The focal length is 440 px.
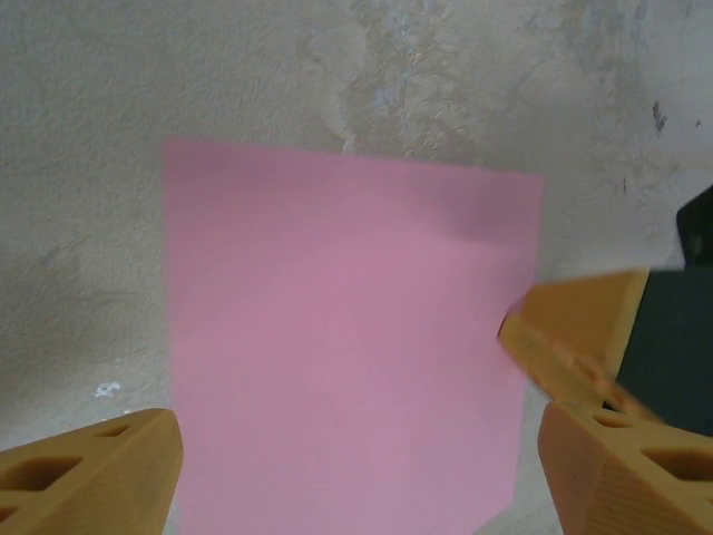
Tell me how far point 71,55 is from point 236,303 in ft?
0.244

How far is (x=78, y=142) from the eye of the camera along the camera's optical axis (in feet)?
0.330

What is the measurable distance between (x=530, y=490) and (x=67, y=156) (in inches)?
12.08

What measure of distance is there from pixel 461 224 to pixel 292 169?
0.296 ft

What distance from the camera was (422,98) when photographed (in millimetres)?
169

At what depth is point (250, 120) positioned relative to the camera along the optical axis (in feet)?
0.414

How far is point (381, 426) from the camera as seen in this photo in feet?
0.590

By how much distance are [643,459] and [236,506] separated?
0.401 ft

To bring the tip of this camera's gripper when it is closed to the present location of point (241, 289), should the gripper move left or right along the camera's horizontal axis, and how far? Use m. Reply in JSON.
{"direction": "left", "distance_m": 0.034}

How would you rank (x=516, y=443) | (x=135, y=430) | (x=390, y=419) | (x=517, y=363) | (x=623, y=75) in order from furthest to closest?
(x=623, y=75) > (x=516, y=443) > (x=517, y=363) > (x=390, y=419) > (x=135, y=430)

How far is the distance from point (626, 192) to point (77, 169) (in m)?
0.336

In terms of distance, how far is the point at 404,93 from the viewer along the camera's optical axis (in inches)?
6.40

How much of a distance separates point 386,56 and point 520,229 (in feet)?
0.389

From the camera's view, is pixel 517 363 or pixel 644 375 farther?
pixel 517 363

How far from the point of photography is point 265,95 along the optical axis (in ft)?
0.420

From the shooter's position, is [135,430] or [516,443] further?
[516,443]

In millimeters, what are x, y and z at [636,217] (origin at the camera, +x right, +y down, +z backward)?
(217, -36, -328)

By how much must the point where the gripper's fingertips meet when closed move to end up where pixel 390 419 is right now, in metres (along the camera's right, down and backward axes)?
(0.015, 0.031, -0.089)

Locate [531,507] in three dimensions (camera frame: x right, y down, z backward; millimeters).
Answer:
(118, 160, -283)

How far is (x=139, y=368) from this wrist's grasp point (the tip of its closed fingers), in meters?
0.063

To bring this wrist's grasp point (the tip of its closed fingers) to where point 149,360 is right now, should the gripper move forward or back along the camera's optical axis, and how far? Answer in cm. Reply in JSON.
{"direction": "forward", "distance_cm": 2.4}

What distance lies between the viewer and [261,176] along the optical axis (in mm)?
131

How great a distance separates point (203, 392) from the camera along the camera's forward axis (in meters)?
0.129

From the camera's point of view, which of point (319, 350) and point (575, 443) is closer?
point (575, 443)

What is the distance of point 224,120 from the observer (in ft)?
0.398

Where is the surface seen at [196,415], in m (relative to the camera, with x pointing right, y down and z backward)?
(-0.046, 0.045, -0.128)

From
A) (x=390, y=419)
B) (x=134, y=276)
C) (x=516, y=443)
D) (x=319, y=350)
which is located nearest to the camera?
(x=134, y=276)
